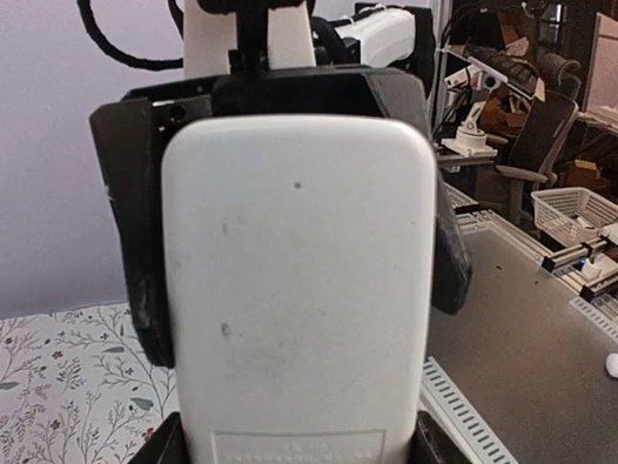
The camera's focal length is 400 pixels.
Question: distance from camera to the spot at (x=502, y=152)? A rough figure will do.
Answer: 178 cm

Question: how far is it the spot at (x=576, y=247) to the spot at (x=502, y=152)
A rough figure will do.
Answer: 115 cm

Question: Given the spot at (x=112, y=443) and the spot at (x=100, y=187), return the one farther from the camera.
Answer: The spot at (x=100, y=187)

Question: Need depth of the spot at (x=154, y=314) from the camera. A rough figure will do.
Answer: 7 cm

